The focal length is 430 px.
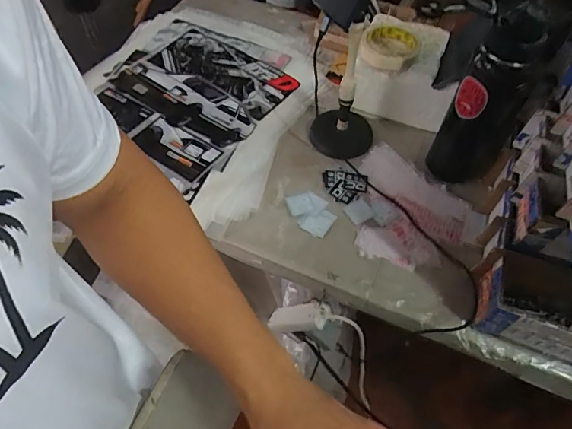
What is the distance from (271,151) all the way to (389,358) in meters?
0.824

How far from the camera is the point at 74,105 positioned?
26.5cm

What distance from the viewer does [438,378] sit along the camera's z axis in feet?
4.053

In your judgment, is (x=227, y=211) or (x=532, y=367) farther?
(x=227, y=211)

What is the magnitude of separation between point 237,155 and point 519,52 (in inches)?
16.72

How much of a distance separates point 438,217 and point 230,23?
64.7 centimetres

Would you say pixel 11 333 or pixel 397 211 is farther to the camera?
pixel 397 211

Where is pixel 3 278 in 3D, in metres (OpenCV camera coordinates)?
(-0.113, 0.025, 0.173)

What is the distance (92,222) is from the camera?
325mm

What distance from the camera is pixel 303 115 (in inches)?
31.58

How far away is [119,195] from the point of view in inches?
12.72

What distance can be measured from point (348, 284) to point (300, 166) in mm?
228

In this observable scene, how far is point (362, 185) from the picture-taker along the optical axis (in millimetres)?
707

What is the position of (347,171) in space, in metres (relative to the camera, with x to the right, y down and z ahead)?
(0.103, -0.071, 0.721)

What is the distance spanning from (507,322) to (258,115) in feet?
1.672

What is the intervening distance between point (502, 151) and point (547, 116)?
0.105 metres

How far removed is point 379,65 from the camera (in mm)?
715

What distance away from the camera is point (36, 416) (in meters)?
0.209

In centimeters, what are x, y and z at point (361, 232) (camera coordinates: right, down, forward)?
(11.2, 2.7, 64.5)

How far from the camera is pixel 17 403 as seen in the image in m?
0.193

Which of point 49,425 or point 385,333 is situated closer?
point 49,425

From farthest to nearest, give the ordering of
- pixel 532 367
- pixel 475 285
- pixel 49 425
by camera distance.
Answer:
pixel 475 285 > pixel 532 367 > pixel 49 425

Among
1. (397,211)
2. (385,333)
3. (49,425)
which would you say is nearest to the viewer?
(49,425)
